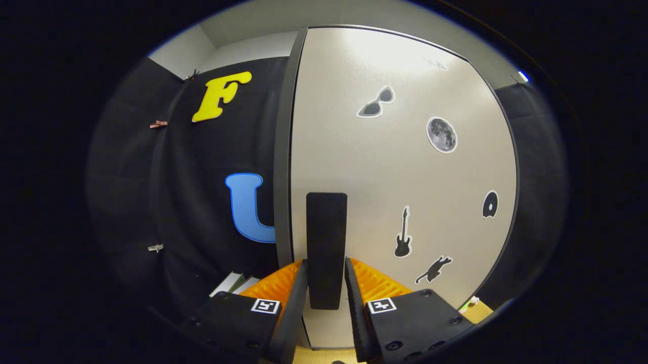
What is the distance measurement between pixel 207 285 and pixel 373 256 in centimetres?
92.6

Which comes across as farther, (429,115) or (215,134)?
(215,134)

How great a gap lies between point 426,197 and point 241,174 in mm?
602

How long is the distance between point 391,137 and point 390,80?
0.08 m

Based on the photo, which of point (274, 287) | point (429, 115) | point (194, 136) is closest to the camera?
point (274, 287)

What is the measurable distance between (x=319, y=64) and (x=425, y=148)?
0.16 metres

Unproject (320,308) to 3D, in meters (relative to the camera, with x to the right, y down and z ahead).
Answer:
(-0.008, 0.134, 0.120)

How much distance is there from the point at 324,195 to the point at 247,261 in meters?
0.66

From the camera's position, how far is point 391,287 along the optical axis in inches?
3.20

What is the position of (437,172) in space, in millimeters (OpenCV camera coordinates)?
(108, -18, 138)

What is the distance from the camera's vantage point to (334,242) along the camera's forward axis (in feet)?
0.39

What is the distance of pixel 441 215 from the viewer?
0.14 m

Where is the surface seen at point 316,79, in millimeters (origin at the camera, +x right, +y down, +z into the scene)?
(-12, -131, 137)

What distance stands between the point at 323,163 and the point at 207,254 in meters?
0.78

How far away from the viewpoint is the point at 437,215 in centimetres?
14.0

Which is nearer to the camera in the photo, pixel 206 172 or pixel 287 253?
pixel 287 253

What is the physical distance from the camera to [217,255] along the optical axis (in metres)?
0.56

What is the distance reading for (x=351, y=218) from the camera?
14.1 cm

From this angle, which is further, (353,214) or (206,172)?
(206,172)

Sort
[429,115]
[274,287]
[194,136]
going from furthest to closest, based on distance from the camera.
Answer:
[194,136] → [429,115] → [274,287]

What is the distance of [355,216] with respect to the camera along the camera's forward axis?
0.463ft

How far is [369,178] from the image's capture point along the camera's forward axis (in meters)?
0.14

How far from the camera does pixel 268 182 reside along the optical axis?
0.57m
